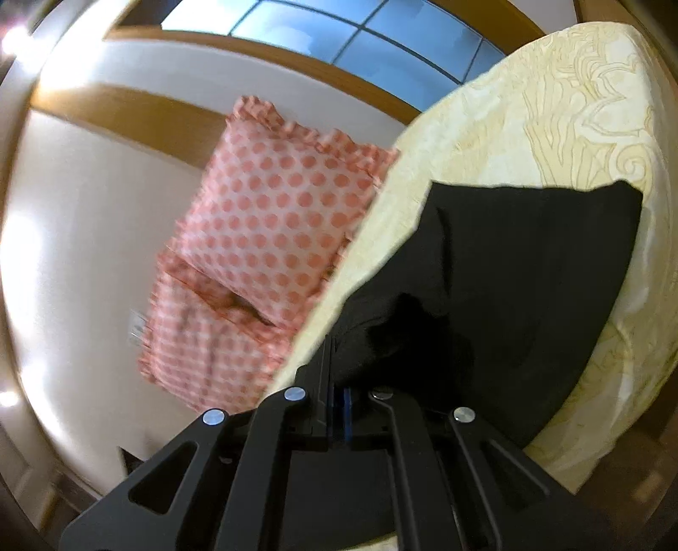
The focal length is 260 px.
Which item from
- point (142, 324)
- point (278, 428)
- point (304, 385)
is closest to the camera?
point (278, 428)

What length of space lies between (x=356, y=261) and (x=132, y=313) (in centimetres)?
79.2

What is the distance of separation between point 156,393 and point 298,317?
29.68 inches

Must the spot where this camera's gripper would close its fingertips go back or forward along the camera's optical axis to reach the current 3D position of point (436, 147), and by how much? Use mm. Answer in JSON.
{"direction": "forward", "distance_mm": 121}

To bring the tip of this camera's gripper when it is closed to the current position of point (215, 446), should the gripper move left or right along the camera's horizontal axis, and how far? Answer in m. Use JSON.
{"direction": "left", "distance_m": 0.034}

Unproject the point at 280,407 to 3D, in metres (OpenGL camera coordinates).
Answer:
(-0.017, -0.040, -0.071)

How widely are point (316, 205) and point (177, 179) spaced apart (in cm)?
45.3

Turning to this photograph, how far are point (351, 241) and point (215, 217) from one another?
0.292 m

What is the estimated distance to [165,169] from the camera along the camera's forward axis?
1.894 feet

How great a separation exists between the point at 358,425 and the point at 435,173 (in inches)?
9.00

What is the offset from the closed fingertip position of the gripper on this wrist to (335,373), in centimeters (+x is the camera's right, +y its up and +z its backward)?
(-0.2, 0.1, 3.7)

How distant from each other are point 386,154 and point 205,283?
529 millimetres

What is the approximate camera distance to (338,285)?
1.272ft

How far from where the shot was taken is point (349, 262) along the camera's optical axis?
383mm

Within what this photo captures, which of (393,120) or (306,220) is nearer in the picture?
(306,220)

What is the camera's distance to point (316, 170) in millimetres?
452

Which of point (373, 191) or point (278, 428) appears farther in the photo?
point (373, 191)

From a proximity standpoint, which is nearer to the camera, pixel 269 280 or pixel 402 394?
pixel 402 394

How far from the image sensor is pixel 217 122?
0.556 metres

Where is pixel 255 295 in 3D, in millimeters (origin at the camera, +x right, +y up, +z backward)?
(-175, -41, -535)

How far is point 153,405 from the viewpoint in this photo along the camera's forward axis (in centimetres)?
76.3

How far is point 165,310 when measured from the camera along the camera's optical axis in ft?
1.998

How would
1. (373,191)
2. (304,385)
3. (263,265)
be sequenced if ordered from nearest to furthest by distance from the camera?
1. (304,385)
2. (373,191)
3. (263,265)

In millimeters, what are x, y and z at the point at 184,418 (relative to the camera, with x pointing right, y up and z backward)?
(-600, -555, -783)

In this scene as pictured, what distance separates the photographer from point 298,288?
0.503m

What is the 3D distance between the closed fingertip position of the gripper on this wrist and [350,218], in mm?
355

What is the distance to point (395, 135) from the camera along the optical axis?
62.6cm
